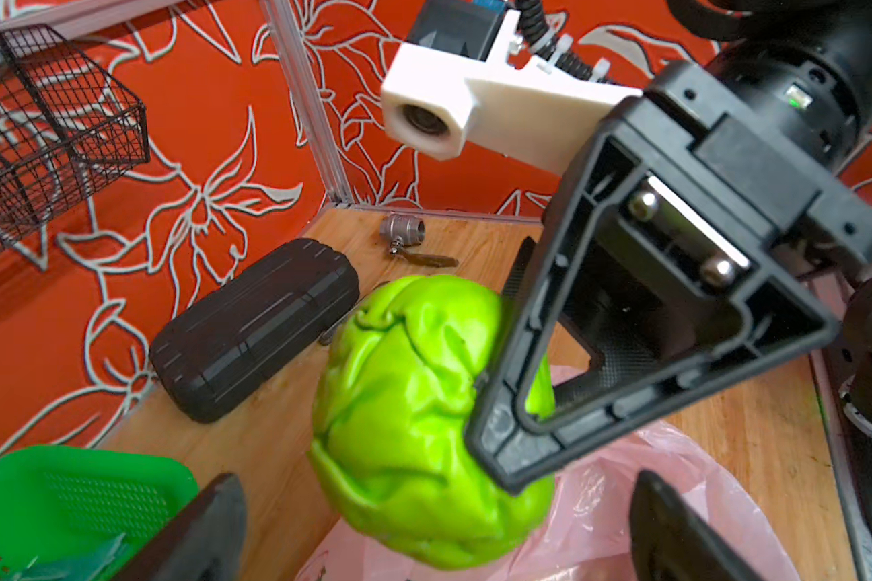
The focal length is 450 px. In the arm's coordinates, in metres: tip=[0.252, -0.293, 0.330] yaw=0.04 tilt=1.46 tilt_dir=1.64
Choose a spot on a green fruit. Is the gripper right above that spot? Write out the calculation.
Green fruit: at (406, 422)
Spot straight below the gripper: (434, 510)
Offset right in the picture ≈ -0.004 m
Offset up in the picture ≈ 0.012 m
Picture right, in the arm's axes = (cos(yaw), sin(yaw)) = (cos(0.04), sin(0.04)) = (0.999, 0.040)
Picture up, in the arm's axes = (-sin(yaw), cos(yaw)) = (-0.040, 0.999)
Move = offset right * picture right + offset up * picture up = -0.004 * (0.999, 0.040) + 0.012 * (-0.040, 0.999) = (-0.004, 0.012) m
Goal = tip + move = (0.252, -0.293) + (-0.004, 0.012) = (0.248, -0.281) m
Length of the move = sqrt((-0.004)^2 + 0.012^2) = 0.013 m
Lined up (within 0.02 m)? 0.013 < 0.02, so yes
